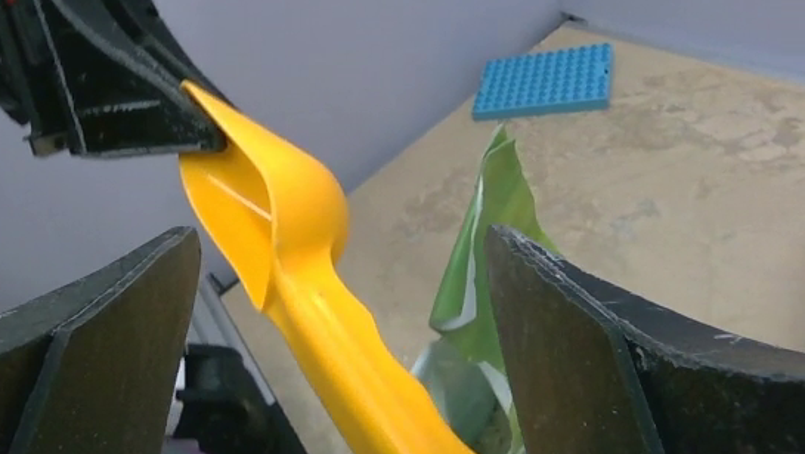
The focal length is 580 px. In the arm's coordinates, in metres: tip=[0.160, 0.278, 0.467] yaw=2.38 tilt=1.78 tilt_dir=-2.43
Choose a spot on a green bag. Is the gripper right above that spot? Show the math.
Green bag: at (466, 358)
Where the gripper would land: below the image
Error right in the image ~ -0.010 m
Error up in the image ~ 0.094 m
Image right, in the arm's axes = (cos(yaw), sin(yaw)) = (cos(2.38), sin(2.38)) = (-0.724, 0.690)
Image up, in the arm's axes = (-sin(yaw), cos(yaw)) = (-0.690, -0.724)
Move = error right * image right + error up * image up = -0.010 * (-0.724, 0.690) + 0.094 * (-0.690, -0.724) = (-0.058, -0.075) m
Target = tip + move = (0.160, 0.278) + (-0.058, -0.075) = (0.102, 0.203) m
Length of the move = sqrt((-0.058)**2 + (-0.075)**2) = 0.095 m
Lined up (within 0.02 m)? 0.095 >= 0.02, so no
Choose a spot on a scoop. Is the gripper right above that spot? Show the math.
Scoop: at (383, 410)
Where the gripper would land: below the image
Error right in the image ~ -0.006 m
Error up in the image ~ -0.023 m, after correcting for the viewing angle (in raw pixels, the point is above the landing spot)
Image right, in the arm's axes = (cos(yaw), sin(yaw)) = (cos(2.38), sin(2.38)) = (-0.724, 0.690)
Image up, in the arm's axes = (-sin(yaw), cos(yaw)) = (-0.690, -0.724)
Move = error right * image right + error up * image up = -0.006 * (-0.724, 0.690) + (-0.023) * (-0.690, -0.724) = (0.020, 0.013) m
Target = tip + move = (0.160, 0.278) + (0.020, 0.013) = (0.180, 0.291) m
Length of the move = sqrt(0.020**2 + 0.013**2) = 0.024 m
Lined up (within 0.02 m)? 0.024 >= 0.02, so no
